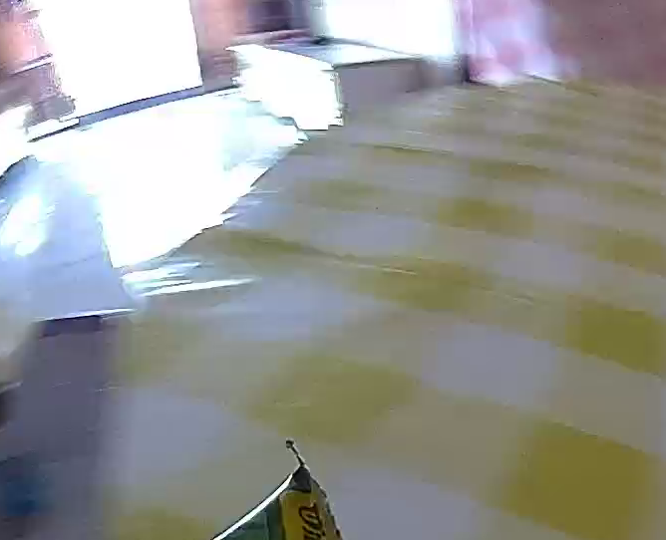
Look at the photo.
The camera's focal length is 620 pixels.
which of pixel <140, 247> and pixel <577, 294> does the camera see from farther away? pixel <140, 247>
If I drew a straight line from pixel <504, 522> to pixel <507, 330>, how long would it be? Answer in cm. 12.5 centimeters
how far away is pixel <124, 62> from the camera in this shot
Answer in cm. 458.4 centimeters
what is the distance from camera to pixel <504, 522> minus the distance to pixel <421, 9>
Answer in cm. -271.7 centimeters
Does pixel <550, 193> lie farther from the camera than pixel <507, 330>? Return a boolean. true
